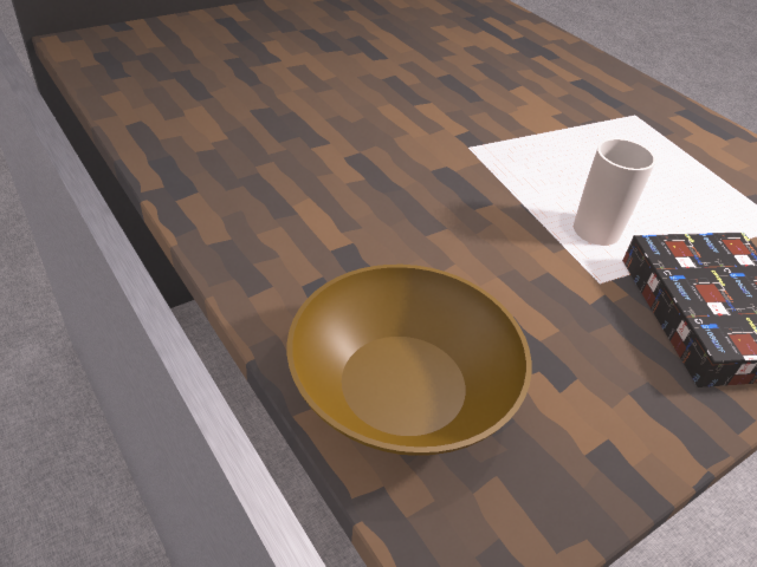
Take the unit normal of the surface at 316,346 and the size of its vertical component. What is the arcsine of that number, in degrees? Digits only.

43

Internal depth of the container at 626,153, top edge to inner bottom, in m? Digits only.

0.101

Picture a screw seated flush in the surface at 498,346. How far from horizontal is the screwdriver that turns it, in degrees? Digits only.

39

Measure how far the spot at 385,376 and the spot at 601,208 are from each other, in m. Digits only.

0.319

